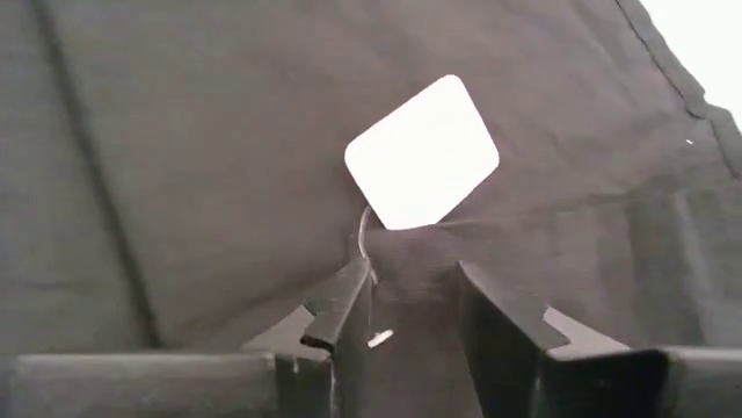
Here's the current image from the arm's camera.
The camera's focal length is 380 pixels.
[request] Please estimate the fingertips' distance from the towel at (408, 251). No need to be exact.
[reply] ~2 cm.
